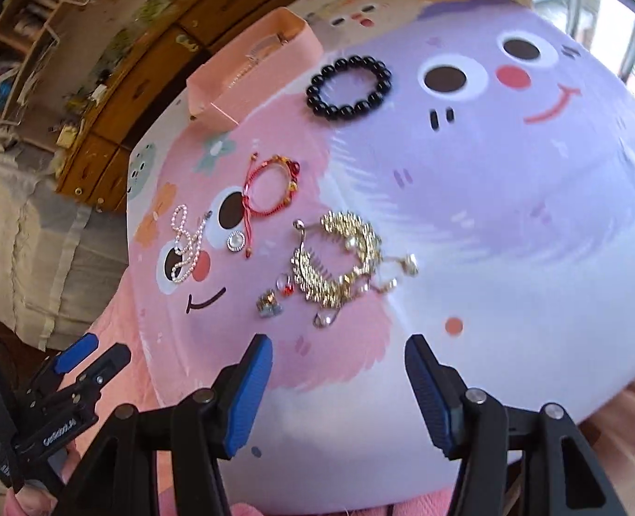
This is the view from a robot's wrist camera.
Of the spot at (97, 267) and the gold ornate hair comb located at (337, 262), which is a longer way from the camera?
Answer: the spot at (97, 267)
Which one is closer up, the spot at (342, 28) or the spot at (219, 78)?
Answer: the spot at (342, 28)
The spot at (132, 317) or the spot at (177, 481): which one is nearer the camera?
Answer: the spot at (177, 481)
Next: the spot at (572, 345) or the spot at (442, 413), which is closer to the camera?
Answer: the spot at (442, 413)
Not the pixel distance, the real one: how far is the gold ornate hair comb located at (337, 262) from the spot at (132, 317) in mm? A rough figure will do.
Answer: 605mm
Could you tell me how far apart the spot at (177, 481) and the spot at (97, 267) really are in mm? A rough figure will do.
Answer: 1587mm
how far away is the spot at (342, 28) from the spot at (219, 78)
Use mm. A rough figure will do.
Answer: 195mm
